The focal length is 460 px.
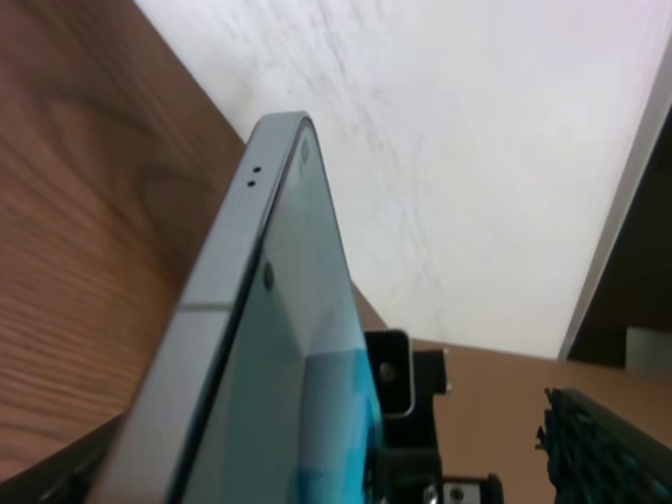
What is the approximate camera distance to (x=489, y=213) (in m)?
0.48

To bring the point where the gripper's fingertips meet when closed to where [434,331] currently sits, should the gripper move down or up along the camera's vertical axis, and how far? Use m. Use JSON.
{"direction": "down", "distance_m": 0.134}

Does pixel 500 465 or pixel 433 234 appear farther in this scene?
pixel 500 465

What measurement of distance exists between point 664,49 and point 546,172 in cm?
14.4

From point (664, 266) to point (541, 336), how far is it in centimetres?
25.8

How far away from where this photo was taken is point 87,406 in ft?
1.11

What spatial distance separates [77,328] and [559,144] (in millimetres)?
389

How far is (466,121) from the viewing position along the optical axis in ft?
1.19

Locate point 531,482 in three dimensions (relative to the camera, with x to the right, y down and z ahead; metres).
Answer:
(0.369, 0.435, 0.827)

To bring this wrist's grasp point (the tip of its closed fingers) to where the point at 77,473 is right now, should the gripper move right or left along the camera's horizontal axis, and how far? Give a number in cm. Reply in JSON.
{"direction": "left", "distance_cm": 4.1}

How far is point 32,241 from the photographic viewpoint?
29.2cm

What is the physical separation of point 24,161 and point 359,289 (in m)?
0.61

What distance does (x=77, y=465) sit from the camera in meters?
0.07

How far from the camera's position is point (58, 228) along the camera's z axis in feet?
1.00

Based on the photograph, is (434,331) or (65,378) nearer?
(65,378)

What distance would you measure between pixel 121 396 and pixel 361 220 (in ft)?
1.08

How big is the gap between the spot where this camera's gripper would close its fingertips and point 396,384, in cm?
12.4

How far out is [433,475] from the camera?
0.515 ft

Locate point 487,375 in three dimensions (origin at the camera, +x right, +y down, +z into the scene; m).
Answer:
(0.326, 0.265, 0.951)

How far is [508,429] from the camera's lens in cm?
88.6

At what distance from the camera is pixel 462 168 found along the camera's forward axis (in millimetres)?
423

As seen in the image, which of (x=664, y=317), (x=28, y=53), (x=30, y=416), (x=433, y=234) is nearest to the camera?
(x=28, y=53)

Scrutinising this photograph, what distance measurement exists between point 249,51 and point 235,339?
1.158ft

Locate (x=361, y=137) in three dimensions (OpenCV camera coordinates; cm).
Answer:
(2.5, -10.5, 42.0)

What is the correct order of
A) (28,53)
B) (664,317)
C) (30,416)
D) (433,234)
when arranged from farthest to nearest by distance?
1. (664,317)
2. (433,234)
3. (30,416)
4. (28,53)

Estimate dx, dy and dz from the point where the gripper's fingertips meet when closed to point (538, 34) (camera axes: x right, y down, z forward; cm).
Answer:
(12.2, -17.1, 18.2)
